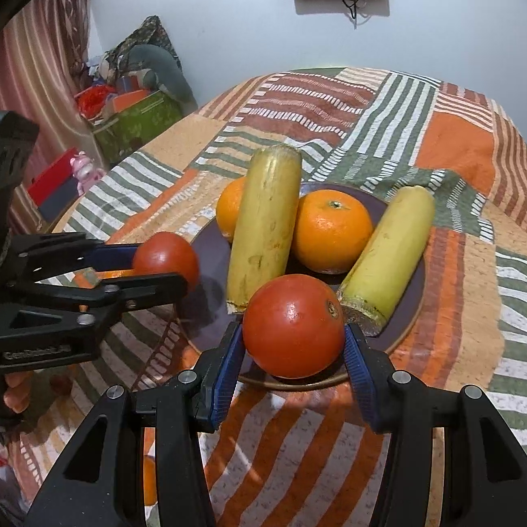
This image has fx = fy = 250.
**Question:** Direction check: does moving the red tomato-like fruit seen at 293,321 to the green box seen at 140,123 mean going left or right in the image?
**Answer:** left

**Question:** With respect to the picture, does the green box seen at 140,123 head down or up to reach the dark round plate seen at 203,315?
**Answer:** down

**Question:** To put the dark round plate seen at 203,315 where the red tomato-like fruit seen at 293,321 is, should it go right or left in the photo?
**Answer:** right

**Question:** Judging by the image, which way, down or up, should the green box seen at 140,123 go to reach the red tomato-like fruit seen at 293,321?
**Answer:** down

**Question:** Is the 19 mm opening of the gripper too small for the red tomato-like fruit seen at 293,321?
**Answer:** yes

